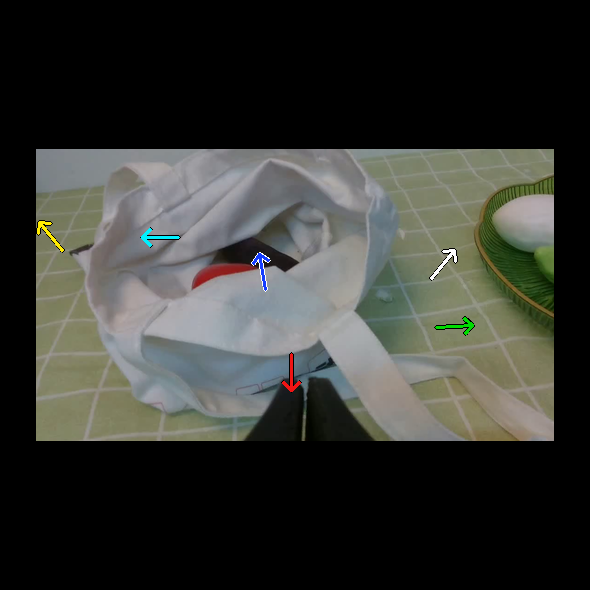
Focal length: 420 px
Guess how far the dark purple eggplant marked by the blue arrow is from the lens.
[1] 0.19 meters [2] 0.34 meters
[2] 0.34 meters
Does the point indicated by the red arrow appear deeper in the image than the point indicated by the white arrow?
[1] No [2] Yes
[1] No
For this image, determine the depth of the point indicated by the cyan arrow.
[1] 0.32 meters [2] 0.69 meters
[1] 0.32 meters
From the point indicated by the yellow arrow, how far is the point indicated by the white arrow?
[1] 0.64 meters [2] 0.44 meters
[2] 0.44 meters
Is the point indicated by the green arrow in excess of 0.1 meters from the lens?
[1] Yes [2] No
[1] Yes
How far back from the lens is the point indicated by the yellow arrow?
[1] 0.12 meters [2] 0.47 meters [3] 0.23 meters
[2] 0.47 meters
